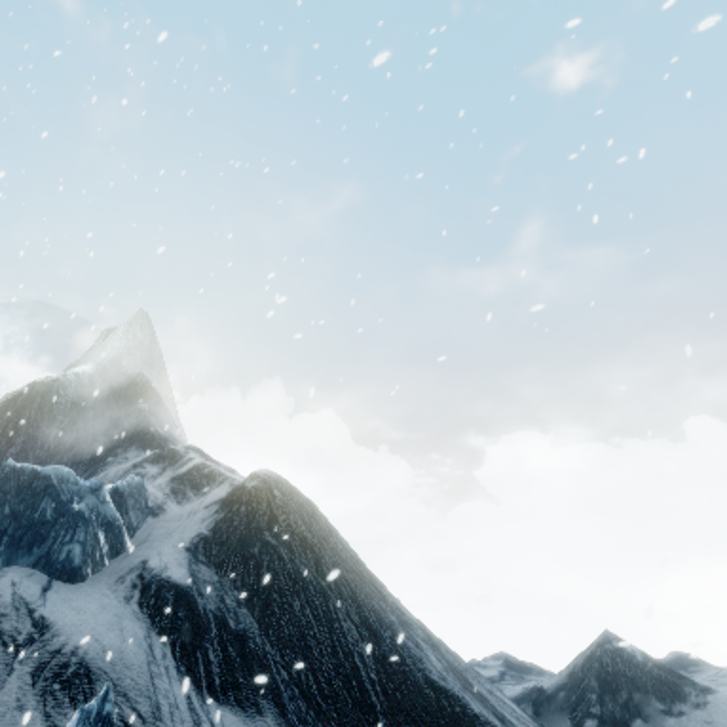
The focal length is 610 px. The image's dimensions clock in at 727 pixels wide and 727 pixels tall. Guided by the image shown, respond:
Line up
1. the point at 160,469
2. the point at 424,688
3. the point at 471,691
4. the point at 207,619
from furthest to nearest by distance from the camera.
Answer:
the point at 160,469, the point at 471,691, the point at 424,688, the point at 207,619

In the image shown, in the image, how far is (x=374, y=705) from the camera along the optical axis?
1712 cm

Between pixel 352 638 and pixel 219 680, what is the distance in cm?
491

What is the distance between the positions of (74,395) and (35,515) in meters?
24.4

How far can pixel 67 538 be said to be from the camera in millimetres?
18888

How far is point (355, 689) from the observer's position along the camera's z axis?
17.3 metres

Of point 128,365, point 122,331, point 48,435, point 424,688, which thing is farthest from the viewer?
point 122,331

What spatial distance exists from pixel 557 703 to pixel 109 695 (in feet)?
72.0

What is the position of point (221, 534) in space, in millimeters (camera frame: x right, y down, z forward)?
(-5315, 6424, 21401)

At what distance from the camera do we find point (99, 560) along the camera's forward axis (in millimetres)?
18974

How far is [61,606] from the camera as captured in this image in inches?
627

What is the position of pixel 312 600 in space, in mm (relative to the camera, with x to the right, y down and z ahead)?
(-1780, 7857, 19342)

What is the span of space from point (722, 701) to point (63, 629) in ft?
81.4

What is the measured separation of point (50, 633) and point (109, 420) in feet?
83.8

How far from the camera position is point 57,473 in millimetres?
21086

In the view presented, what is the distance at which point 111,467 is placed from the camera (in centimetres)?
3061

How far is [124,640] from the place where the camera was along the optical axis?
49.6ft

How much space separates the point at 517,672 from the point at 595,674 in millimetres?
26543

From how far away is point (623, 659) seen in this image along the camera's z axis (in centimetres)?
2780

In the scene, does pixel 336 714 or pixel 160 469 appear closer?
pixel 336 714

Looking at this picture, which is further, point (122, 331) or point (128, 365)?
point (122, 331)

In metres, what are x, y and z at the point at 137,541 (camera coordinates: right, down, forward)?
(-8.61, 6.91, 21.56)
